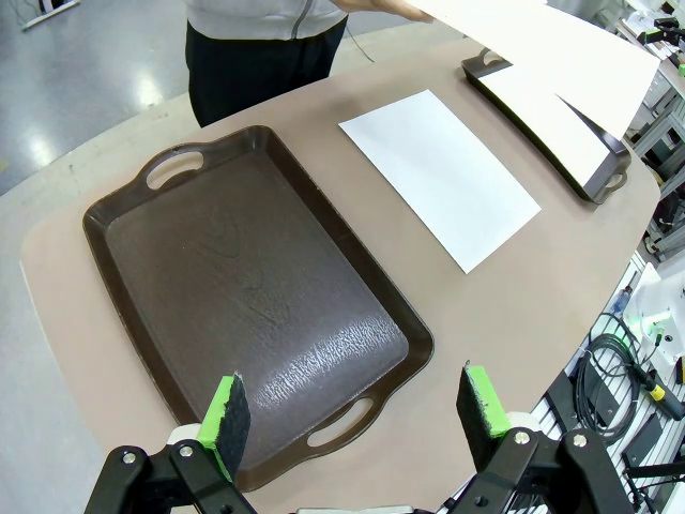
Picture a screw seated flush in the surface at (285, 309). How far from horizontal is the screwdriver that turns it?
89°
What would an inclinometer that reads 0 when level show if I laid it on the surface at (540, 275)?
0°
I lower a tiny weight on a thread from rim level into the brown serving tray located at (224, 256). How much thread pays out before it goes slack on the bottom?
2.0 cm
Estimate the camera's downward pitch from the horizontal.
64°
